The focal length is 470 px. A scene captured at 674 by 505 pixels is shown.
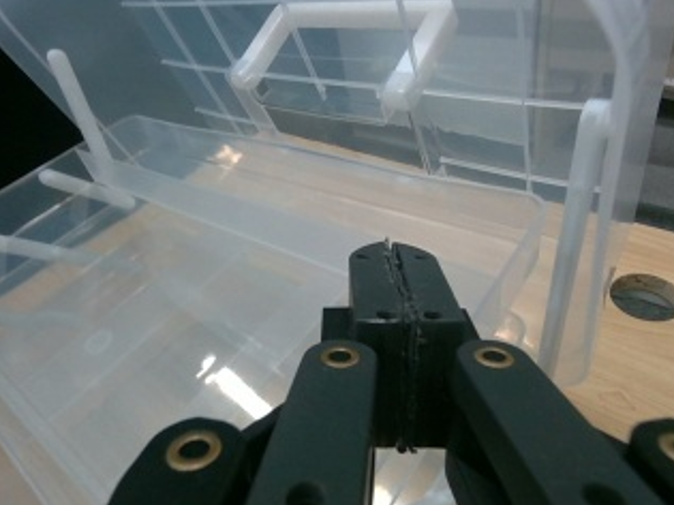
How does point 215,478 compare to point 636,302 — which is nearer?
point 215,478

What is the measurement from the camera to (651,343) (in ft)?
1.053

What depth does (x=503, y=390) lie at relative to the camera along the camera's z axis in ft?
0.217

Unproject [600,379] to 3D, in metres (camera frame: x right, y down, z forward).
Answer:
(0.178, 0.086, 0.308)

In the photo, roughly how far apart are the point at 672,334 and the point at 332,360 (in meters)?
0.345

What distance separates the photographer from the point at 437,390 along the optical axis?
0.282ft

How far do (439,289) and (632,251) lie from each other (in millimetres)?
371

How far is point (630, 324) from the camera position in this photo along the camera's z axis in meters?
0.336

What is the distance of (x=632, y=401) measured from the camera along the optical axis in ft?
0.964

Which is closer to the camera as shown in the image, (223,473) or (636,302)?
(223,473)

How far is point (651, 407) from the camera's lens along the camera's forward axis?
0.288 meters

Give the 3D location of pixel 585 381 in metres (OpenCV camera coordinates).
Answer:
(0.168, 0.088, 0.309)

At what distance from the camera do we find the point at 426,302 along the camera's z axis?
90 millimetres

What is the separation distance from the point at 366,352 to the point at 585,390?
0.290 m

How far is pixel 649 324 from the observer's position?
0.333 meters

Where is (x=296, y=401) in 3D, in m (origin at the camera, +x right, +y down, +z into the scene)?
(-0.006, 0.021, 0.065)

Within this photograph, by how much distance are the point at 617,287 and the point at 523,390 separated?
1.173ft

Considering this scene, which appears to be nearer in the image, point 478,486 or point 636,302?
point 478,486

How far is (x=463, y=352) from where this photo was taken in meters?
0.077

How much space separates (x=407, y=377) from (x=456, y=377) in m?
0.013
